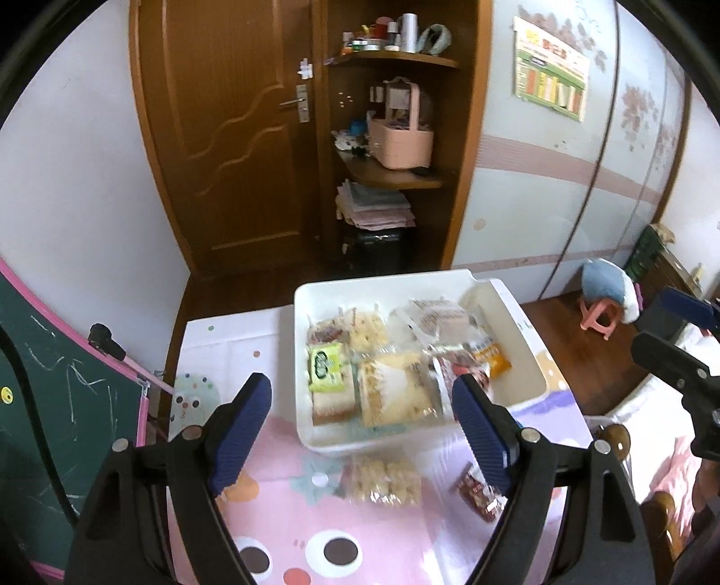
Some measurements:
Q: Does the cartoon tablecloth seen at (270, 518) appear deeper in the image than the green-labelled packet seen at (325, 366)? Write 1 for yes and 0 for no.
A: 0
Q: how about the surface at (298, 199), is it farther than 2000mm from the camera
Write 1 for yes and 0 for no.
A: 0
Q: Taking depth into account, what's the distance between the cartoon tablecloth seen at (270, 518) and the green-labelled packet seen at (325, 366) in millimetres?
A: roughly 227mm
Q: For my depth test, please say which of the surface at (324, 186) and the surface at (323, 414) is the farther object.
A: the surface at (324, 186)
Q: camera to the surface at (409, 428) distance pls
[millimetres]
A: roughly 334mm
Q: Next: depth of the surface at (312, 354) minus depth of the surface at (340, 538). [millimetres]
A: roughly 146mm
